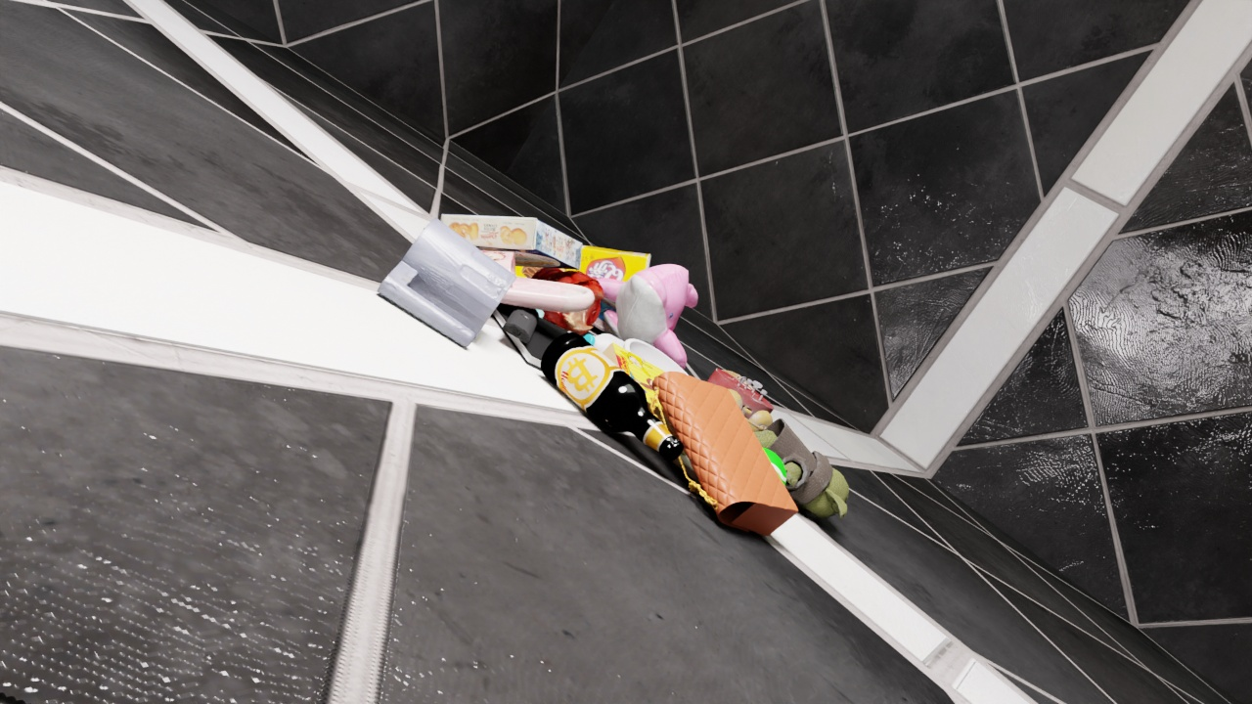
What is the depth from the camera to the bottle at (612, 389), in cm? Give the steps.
Edge pixels: (552, 342), (676, 458)
Actual size across the line of sight ≈ 17.7 cm
Size in the image = √((676 - 552)² + (458 - 342)²) = 170 px
Focal length ≈ 900 px
Depth = focal length · actual size / size in the image = 900 · 17.7 / 170 = 93.7 cm
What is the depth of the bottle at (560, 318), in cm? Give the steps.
Edge pixels: (533, 278), (595, 278)
Actual size across the line of sight ≈ 8.7 cm
Size in the image = 595 - 533 = 62 px
Depth = focal length · actual size / size in the image = 900 · 8.7 / 62 = 126.3 cm
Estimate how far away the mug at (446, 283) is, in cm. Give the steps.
Edge pixels: (404, 254), (491, 314)
Actual size across the line of sight ≈ 10.8 cm
Size in the image = √((491 - 404)² + (314 - 254)²) = 106 px
Depth = focal length · actual size / size in the image = 900 · 10.8 / 106 = 91.7 cm
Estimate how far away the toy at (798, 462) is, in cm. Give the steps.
Edge pixels: (778, 418), (835, 516)
Actual size across the line of sight ≈ 14.6 cm
Size in the image = √((835 - 778)² + (516 - 418)²) = 113 px
Depth = focal length · actual size / size in the image = 900 · 14.6 / 113 = 116.3 cm
